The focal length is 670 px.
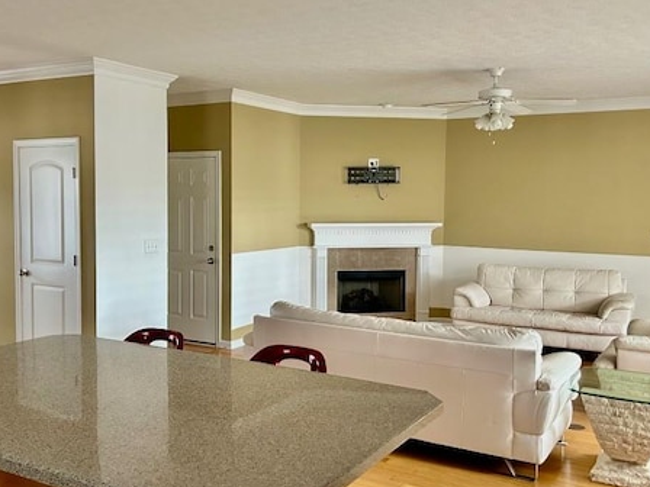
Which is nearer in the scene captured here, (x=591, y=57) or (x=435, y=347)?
(x=435, y=347)

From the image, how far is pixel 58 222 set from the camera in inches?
217

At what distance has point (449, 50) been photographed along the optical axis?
4.86 m

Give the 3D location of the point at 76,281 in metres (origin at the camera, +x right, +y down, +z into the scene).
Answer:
(-2.07, 0.32, 5.46)

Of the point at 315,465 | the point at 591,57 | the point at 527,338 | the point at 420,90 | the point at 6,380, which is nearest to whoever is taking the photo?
the point at 315,465

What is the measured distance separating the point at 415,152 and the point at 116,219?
4.11 m

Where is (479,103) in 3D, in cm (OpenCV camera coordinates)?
(135, -123, 586)

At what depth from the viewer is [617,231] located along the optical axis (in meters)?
7.48

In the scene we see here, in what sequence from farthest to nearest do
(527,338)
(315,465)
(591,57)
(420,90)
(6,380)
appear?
(420,90) > (591,57) > (527,338) > (6,380) > (315,465)

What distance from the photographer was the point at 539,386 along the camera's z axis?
3748 mm

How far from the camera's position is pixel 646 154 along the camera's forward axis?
24.0ft

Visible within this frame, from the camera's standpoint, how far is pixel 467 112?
7909mm

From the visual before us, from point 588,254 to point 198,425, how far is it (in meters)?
6.63

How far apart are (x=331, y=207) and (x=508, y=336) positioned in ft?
14.8

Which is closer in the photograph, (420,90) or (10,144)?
(10,144)

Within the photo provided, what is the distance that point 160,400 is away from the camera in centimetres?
211

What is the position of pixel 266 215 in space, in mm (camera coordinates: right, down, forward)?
(-663, -320, 7453)

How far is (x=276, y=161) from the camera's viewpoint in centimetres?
759

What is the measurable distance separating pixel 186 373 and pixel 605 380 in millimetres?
2821

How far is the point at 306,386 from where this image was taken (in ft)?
7.64

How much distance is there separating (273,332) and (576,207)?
15.0 ft

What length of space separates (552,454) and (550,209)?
4077 mm

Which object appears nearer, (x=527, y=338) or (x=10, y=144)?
(x=527, y=338)
